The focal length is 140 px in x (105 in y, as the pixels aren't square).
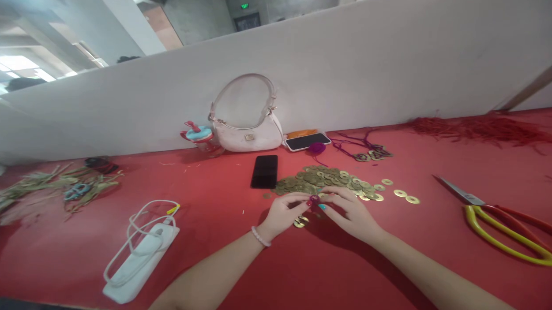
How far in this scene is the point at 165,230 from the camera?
30.7 cm

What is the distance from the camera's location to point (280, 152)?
511 mm

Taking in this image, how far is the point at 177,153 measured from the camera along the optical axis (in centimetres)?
60.8

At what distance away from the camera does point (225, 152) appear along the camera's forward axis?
0.56m

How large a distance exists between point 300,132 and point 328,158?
0.580 ft

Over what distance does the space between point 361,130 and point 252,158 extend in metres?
0.44

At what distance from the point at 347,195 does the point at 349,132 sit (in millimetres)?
381

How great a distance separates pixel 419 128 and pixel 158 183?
37.65 inches

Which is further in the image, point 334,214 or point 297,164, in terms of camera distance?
point 297,164

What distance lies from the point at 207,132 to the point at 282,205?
387mm

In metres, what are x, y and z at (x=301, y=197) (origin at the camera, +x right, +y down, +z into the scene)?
(0.050, 0.116, 0.299)

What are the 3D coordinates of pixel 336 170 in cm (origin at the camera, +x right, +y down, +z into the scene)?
(17.2, 6.1, 42.7)

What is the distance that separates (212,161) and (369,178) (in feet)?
1.69

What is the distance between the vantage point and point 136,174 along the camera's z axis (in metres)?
0.52

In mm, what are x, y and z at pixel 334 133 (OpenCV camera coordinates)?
(222, -112, 569)

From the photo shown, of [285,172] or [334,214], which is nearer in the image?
[334,214]

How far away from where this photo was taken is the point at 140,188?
0.46m

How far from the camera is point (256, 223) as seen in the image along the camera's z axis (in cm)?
33.3

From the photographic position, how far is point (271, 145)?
0.51 m

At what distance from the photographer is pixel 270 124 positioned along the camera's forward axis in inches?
17.37
